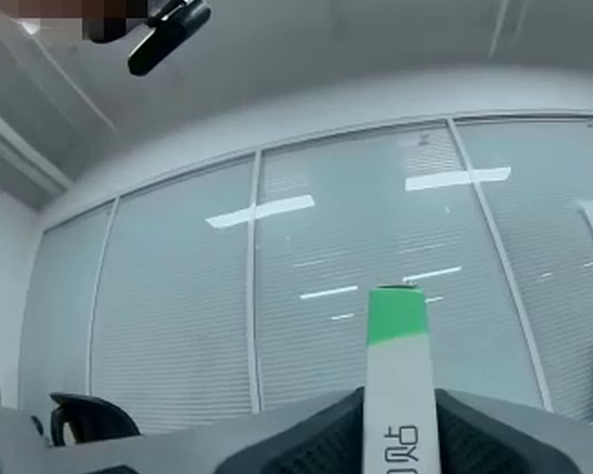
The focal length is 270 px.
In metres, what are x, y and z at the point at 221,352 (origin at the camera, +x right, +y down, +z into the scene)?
(-0.364, 0.521, 1.267)

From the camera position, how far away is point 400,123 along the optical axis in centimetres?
151.8

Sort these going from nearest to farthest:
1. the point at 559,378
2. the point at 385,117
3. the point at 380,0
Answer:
1. the point at 559,378
2. the point at 385,117
3. the point at 380,0

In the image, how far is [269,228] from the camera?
4.846 feet

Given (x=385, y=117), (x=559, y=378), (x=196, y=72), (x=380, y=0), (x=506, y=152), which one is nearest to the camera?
(x=559, y=378)

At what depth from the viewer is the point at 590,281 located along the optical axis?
30.37 inches

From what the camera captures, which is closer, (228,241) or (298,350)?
(298,350)

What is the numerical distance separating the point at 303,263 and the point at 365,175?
1.876 feet

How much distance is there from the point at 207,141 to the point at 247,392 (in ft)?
5.322

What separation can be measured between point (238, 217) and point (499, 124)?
1659 mm

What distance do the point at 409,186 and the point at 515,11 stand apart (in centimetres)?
215.4

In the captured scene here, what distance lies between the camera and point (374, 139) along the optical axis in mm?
1540

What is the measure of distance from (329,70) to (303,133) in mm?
740

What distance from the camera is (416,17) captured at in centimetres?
194.8

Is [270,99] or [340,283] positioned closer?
[340,283]

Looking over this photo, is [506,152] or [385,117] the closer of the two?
[506,152]

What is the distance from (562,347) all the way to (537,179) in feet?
2.994

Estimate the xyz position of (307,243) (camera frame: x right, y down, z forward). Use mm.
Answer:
(51, 31, 1360)

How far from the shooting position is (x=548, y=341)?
2.487 feet

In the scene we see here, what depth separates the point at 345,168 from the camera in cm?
149.9

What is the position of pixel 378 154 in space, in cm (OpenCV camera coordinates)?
(44.0, -47.6, 147.9)

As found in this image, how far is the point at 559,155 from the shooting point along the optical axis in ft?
3.600

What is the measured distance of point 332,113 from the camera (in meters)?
1.735
